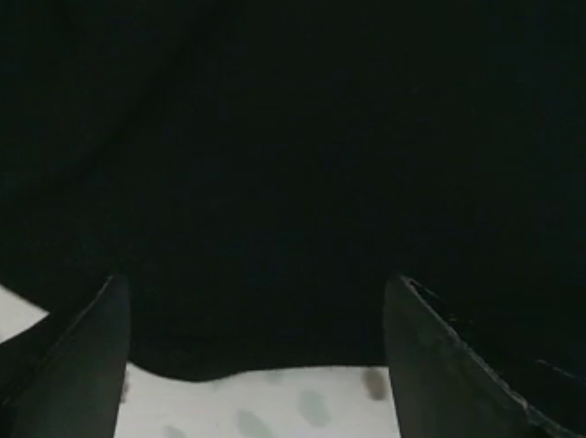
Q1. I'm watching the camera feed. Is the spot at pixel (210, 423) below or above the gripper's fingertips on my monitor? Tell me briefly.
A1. The spot at pixel (210, 423) appears below the gripper's fingertips in the image.

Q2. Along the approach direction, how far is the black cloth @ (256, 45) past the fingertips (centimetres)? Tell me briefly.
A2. Roughly 13.4 cm.

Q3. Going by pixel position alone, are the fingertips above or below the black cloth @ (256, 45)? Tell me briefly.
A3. The fingertips appear below the black cloth @ (256, 45) in the camera image.

